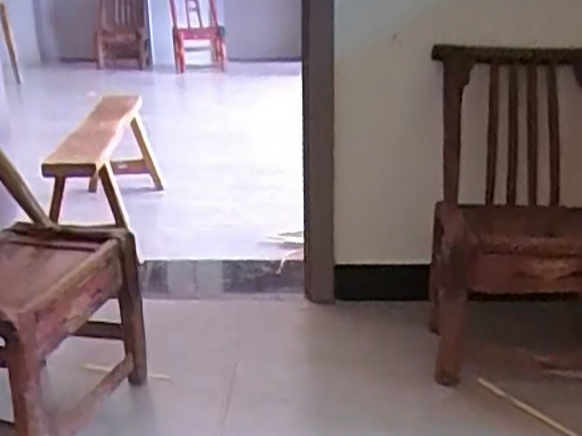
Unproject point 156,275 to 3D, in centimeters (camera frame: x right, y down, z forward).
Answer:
(-40.8, 17.6, 229.9)

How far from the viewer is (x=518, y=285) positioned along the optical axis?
148.7cm

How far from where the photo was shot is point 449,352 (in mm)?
1574

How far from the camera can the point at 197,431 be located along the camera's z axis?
4.643ft

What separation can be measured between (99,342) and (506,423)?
83.4 cm

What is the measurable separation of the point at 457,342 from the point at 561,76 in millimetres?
622

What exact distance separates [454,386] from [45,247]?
90.5cm

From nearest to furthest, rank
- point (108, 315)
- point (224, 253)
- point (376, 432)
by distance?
point (376, 432)
point (108, 315)
point (224, 253)

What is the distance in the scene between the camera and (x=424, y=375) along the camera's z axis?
1.589m

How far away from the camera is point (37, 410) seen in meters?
1.224

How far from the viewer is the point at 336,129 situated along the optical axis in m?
1.570

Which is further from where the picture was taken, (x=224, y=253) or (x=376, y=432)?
(x=224, y=253)

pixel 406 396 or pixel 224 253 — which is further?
pixel 224 253

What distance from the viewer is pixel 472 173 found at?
1531 millimetres

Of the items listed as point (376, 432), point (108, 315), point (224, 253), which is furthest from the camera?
point (224, 253)

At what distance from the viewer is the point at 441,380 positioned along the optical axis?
5.213ft

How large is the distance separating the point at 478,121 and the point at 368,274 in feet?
1.970

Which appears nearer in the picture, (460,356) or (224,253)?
(460,356)

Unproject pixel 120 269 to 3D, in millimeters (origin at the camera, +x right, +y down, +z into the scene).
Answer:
(-336, 101, 1497)

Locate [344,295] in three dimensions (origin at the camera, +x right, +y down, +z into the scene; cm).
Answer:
(14.9, 21.8, 208.9)

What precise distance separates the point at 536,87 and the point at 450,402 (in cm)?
68.5

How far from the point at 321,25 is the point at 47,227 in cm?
68.6

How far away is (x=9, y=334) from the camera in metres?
1.167
